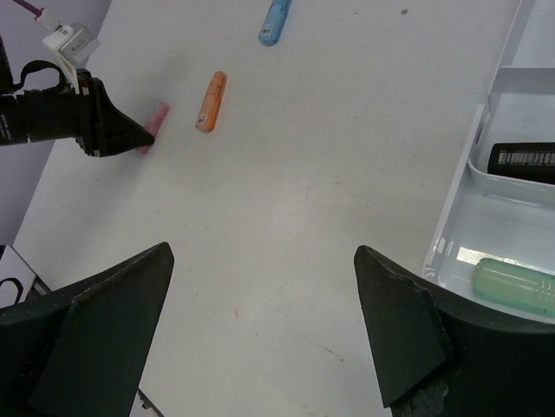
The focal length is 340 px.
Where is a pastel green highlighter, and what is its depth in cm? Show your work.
Position in the image: (512, 286)
Edge pixels: (511, 306), (521, 266)
Span in the image = √((521 - 511)² + (306 - 266)²) = 41 px
True span ≈ 2.7 cm
Depth = focal length × true span / span in the image = 340 × 2.7 / 41 = 22.4 cm
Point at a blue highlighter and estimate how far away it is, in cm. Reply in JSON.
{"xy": [276, 16], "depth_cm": 41.4}
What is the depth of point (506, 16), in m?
0.275
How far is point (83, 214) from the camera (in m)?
0.591
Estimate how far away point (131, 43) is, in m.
0.648
